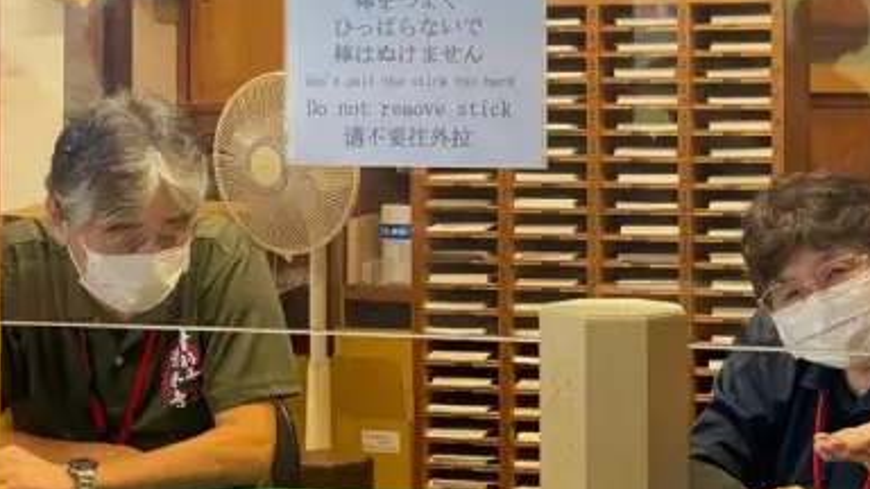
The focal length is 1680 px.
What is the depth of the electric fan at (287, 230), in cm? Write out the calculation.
Edge pixels: (217, 119), (330, 449)
Actual size ≈ 33.4 cm
Size in pixels = √((330 - 217)² + (449 - 119)²) = 349 px
Distance = focal length · actual size / size in pixels = 1680 · 33.4 / 349 = 160.8 cm
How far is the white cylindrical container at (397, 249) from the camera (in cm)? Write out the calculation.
Edge pixels: (395, 204), (395, 284)
Actual size ≈ 7.8 cm
Size in pixels = 284 - 204 = 80 px
Distance = focal length · actual size / size in pixels = 1680 · 7.8 / 80 = 163.8 cm
